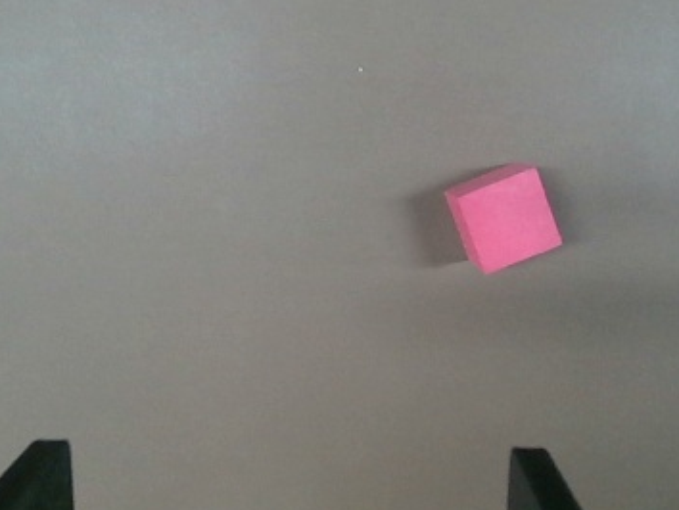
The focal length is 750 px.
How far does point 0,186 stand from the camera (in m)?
0.57

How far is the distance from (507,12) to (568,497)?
49.2 centimetres

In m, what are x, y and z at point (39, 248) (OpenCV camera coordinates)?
(-0.236, -0.006, 0.584)

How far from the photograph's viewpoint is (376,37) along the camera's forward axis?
22.01 inches

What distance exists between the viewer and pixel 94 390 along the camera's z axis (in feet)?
1.98

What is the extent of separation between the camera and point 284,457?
61.4 cm

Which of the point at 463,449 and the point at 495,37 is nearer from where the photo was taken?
the point at 495,37

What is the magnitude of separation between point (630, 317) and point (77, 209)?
17.55 inches

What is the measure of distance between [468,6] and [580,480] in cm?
39.2

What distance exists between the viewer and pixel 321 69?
0.56m

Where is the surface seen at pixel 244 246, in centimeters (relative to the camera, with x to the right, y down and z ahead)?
(-7.4, -0.7, 58.5)

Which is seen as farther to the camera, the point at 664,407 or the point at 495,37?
the point at 664,407

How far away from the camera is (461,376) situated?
0.60 m

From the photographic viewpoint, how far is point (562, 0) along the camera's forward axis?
55.5cm

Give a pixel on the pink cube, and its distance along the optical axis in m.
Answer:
(501, 219), 0.524 m

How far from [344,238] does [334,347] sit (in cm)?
8.8

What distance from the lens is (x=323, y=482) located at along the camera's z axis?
0.62m
